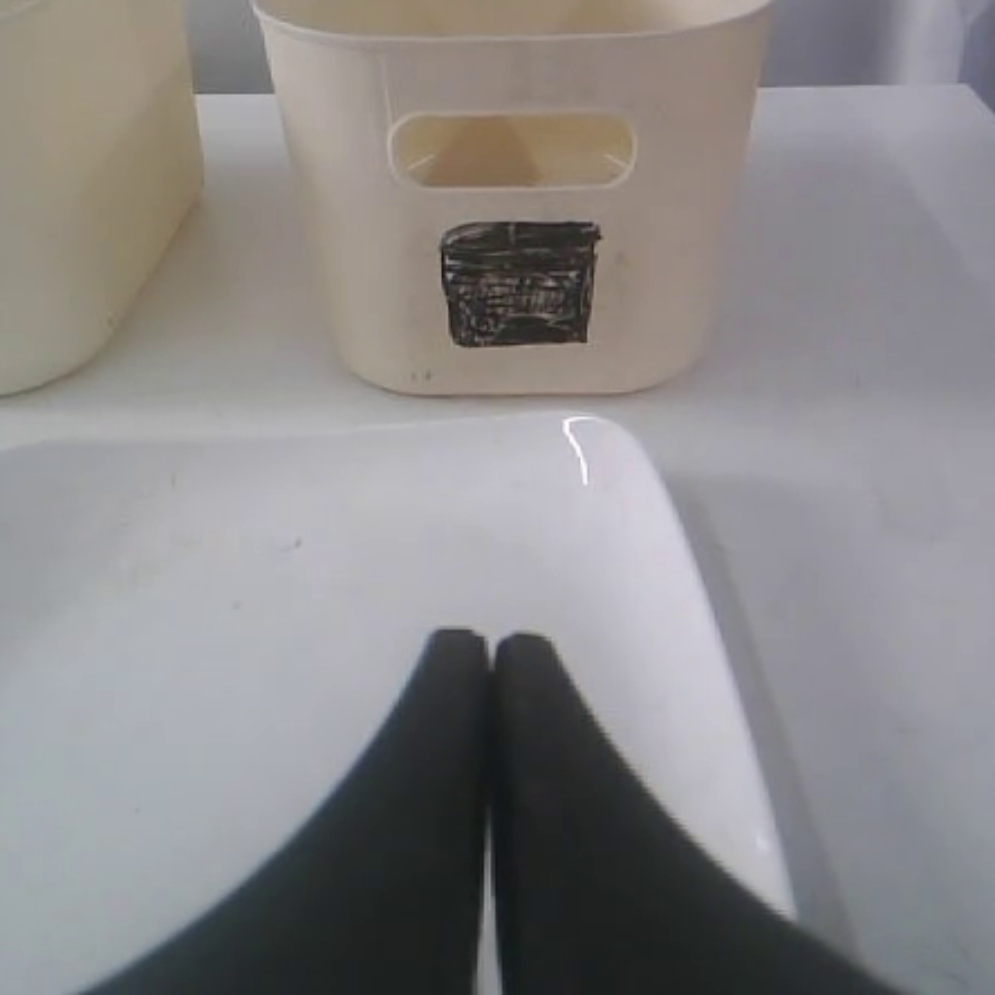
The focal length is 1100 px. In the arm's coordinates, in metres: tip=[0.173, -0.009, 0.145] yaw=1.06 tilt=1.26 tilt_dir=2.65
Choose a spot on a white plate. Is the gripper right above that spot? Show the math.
White plate: pixel (135, 653)
Going straight down, the gripper lands: below the image
Gap right in the image ≈ -0.118 m
Gap up in the image ≈ 0.151 m
Image right, in the arm's axes = (cos(yaw), sin(yaw)) = (cos(1.06), sin(1.06)) = (0.489, 0.872)
Image up, in the arm's axes = (-sin(yaw), cos(yaw)) = (-0.872, 0.489)
Move = gap right × image right + gap up × image up = -0.118 × (0.489, 0.872) + 0.151 × (-0.872, 0.489) = (-0.189, -0.029) m
New position = tip + move = (0.173, -0.009) + (-0.189, -0.029) = (-0.016, -0.038) m
Length of the move = √((-0.189)² + (-0.029)²) = 0.191 m
Lined up (within 0.02 m)? 0.191 ≥ 0.02, so no
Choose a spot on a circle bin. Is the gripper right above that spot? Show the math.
Circle bin: pixel (547, 189)
Going straight down, the gripper lands: below the image
Gap right in the image ≈ 0.018 m
Gap up in the image ≈ 0.260 m
Image right, in the arm's axes = (cos(yaw), sin(yaw)) = (cos(1.06), sin(1.06)) = (0.489, 0.872)
Image up, in the arm's axes = (-sin(yaw), cos(yaw)) = (-0.872, 0.489)
Move = gap right × image right + gap up × image up = 0.018 × (0.489, 0.872) + 0.260 × (-0.872, 0.489) = (-0.218, 0.143) m
New position = tip + move = (0.173, -0.009) + (-0.218, 0.143) = (-0.045, 0.134) m
Length of the move = √((-0.218)² + 0.143²) = 0.261 m
Lined up (within 0.02 m)? 0.261 ≥ 0.02, so no
